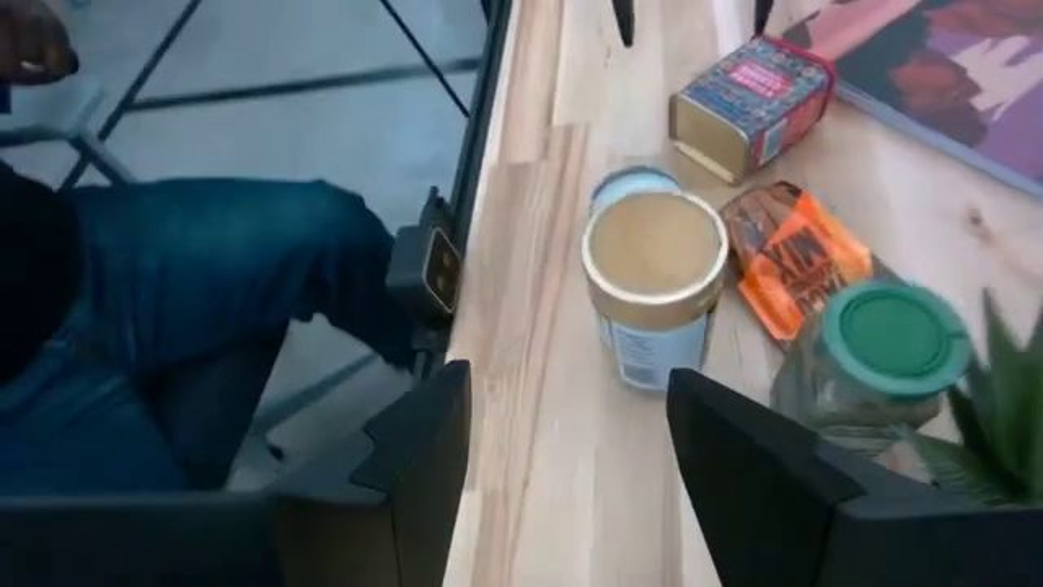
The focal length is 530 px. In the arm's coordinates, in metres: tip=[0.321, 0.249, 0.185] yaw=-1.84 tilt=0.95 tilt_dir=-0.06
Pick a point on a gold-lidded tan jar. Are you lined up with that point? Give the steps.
Gold-lidded tan jar: pixel (654, 253)
Going straight down, the gripper lands at: (649, 527)
Gap right in the picture ~ 0.021 m
Gap up in the picture ~ 0.087 m
Picture right, in the arm's axes = (cos(yaw), sin(yaw)) = (cos(-1.84), sin(-1.84)) = (-0.266, -0.964)
Picture up, in the arm's axes = (-sin(yaw), cos(yaw)) = (0.964, -0.266)
Move = gap right * picture right + gap up * picture up = 0.021 * (-0.266, -0.964) + 0.087 * (0.964, -0.266) = (0.078, -0.043) m
New position = tip + move = (0.321, 0.249) + (0.078, -0.043) = (0.399, 0.206) m
Length of the move = sqrt(0.078**2 + (-0.043)**2) = 0.089 m
Lined up (within 0.02 m)? 0.089 >= 0.02, so no
